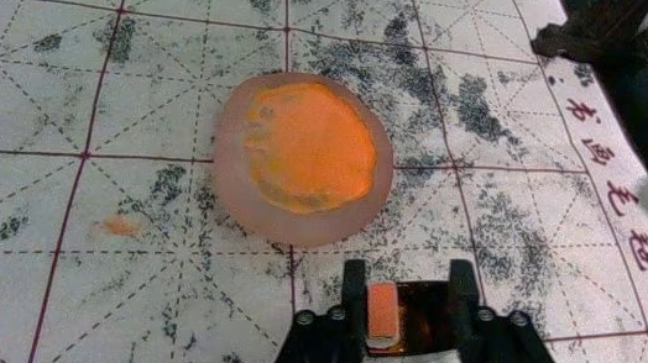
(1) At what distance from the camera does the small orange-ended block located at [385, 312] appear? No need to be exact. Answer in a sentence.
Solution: The camera is separated from the small orange-ended block located at [385, 312] by 14 centimeters.
